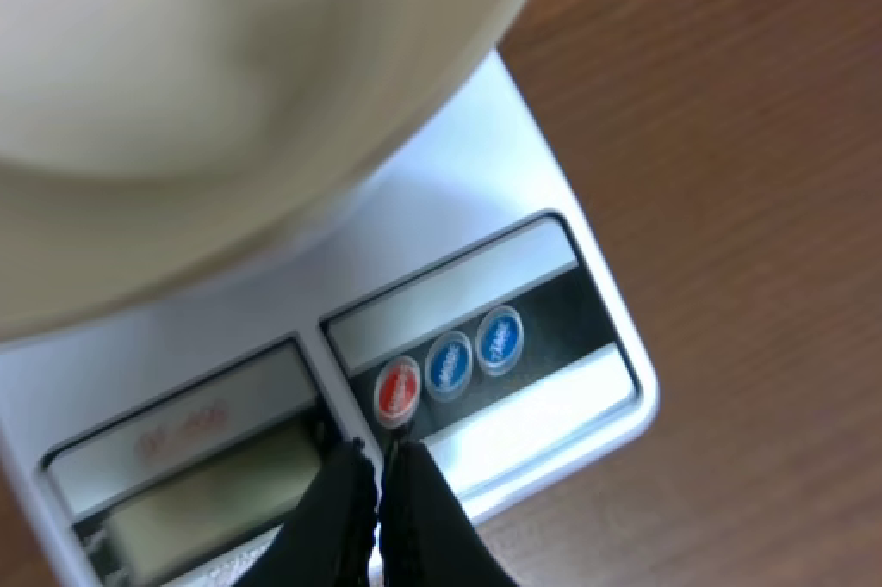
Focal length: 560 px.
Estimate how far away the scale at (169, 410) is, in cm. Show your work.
Actual span ≈ 15.3 cm
Edge pixels: (38, 538), (590, 230)
Span in pixels = √((590 − 38)² + (538 − 230)²) = 632 px
Depth = focal length × actual span ÷ span in pixels = 560 × 15.3 ÷ 632 = 13.6 cm
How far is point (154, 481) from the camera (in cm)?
13.2
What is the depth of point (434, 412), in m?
0.14
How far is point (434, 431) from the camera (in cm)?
13.9
